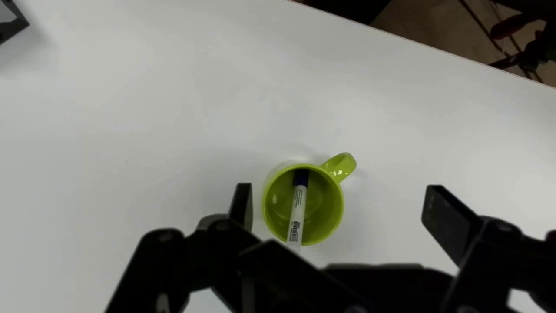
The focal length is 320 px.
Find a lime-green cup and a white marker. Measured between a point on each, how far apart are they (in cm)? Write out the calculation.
Lime-green cup: pixel (327, 175), depth ≈ 33.3 cm
White marker: pixel (300, 184), depth ≈ 37.4 cm
Difference across the image ≈ 2.8 cm
Depth difference = 37.4 - 33.3 = 4.1 cm
Distance = sqrt(difference across the image^2 + depth difference^2) = sqrt(2.8^2 + 4.1^2) = 5.0 cm
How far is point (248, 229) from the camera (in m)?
0.137
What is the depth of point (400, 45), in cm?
42.4
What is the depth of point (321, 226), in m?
0.362
